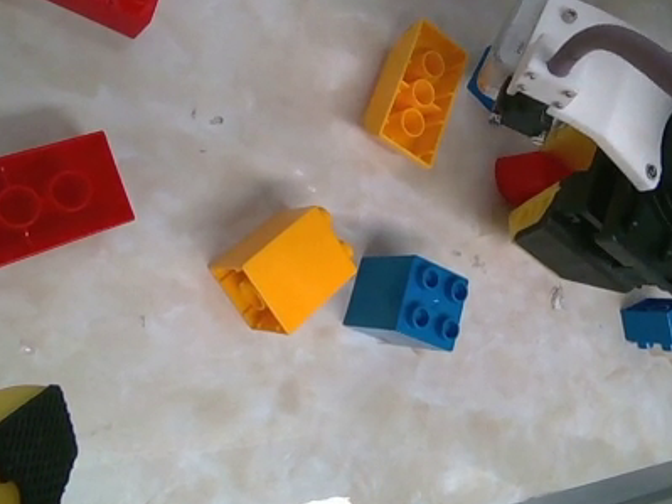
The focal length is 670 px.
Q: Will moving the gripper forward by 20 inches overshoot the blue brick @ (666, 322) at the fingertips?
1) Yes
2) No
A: 1)
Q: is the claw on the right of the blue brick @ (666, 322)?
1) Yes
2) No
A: 2)
